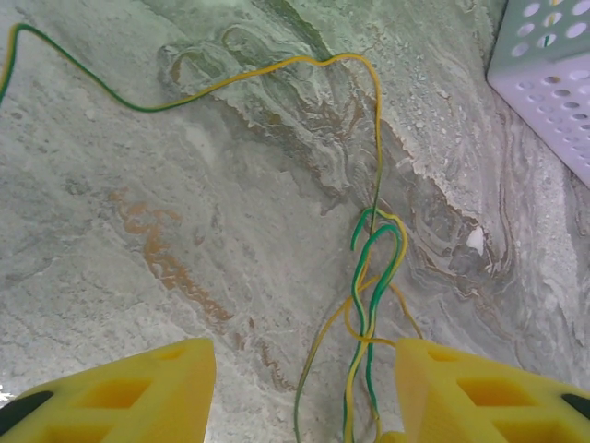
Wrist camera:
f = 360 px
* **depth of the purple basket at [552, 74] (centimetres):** 21
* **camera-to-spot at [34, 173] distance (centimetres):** 12
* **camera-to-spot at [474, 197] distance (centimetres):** 25
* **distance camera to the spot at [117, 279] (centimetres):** 13
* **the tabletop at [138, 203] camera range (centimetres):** 14
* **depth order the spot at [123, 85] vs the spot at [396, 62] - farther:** spot at [396, 62]
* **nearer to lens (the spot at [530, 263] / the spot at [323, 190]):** spot at [323, 190]
